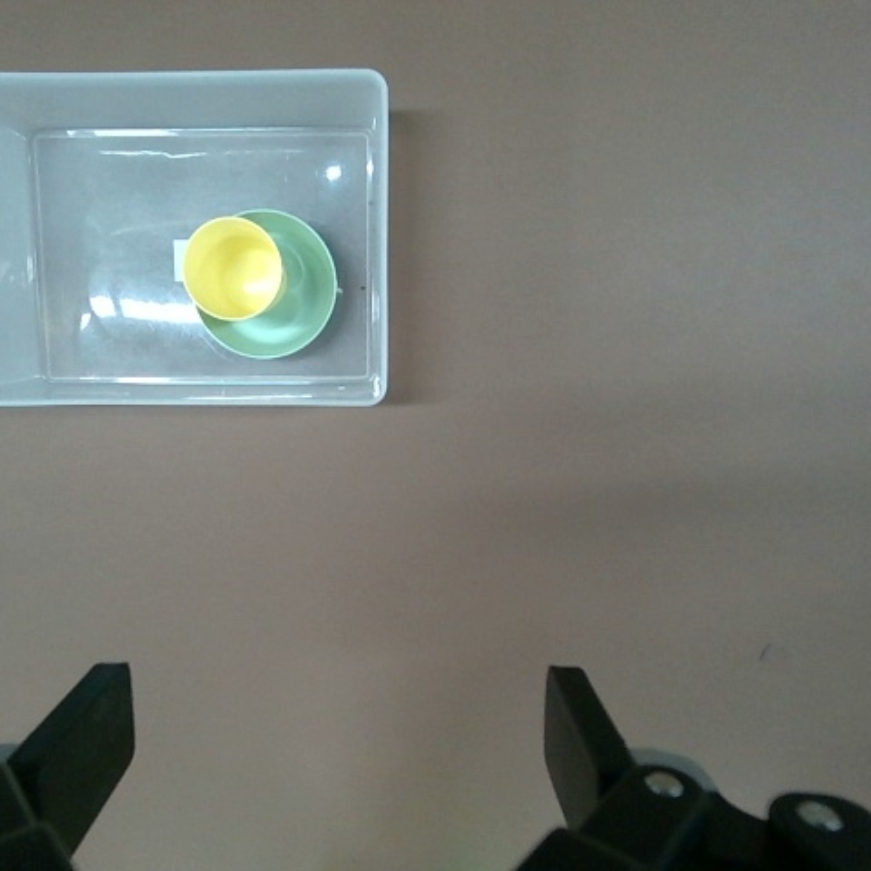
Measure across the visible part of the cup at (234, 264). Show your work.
True size ≈ 7.7 cm
Edge pixels: (234, 216), (234, 320)
Size in the image = 320 - 216 = 104 px
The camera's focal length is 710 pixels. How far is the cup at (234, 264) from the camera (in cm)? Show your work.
Depth = focal length · true size / size in the image = 710 · 7.7 / 104 = 52.6 cm
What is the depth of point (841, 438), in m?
0.629
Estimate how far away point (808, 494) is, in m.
0.637
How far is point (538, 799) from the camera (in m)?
0.678
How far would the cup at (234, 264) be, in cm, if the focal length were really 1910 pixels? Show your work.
Depth = focal length · true size / size in the image = 1910 · 7.7 / 104 = 141.4 cm
